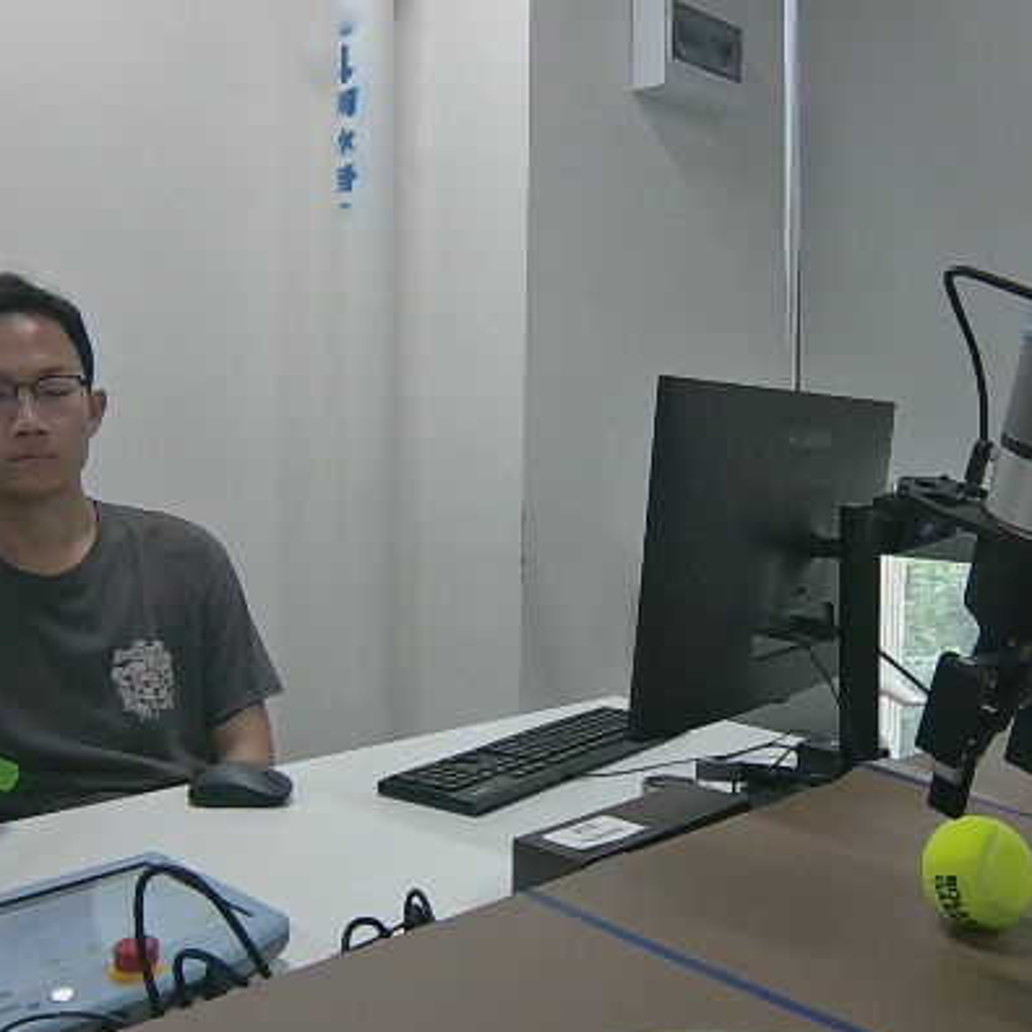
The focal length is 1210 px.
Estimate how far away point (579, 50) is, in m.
2.454
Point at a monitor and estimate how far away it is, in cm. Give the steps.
Pixel: (757, 467)
Edges: (747, 709), (776, 390)
Size in the image = √((776 − 747)² + (709 − 390)²) = 320 px
Real size ≈ 31.1 cm
Distance = focal length × real size ÷ size in the image = 1210 × 31.1 ÷ 320 = 117.6 cm
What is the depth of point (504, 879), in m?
1.060
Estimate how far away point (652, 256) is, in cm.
264.2
